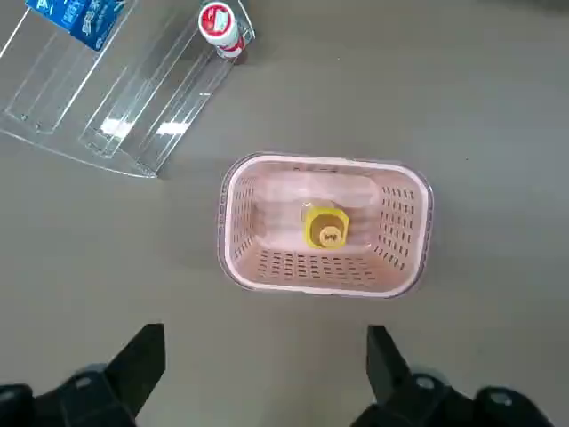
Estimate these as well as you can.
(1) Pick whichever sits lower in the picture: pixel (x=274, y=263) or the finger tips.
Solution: the finger tips
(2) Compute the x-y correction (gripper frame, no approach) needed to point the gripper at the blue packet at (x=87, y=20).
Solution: left 0.217 m, then up 0.241 m
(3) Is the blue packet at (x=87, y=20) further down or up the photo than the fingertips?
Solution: up
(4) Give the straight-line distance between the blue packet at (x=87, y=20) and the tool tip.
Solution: 0.411 m
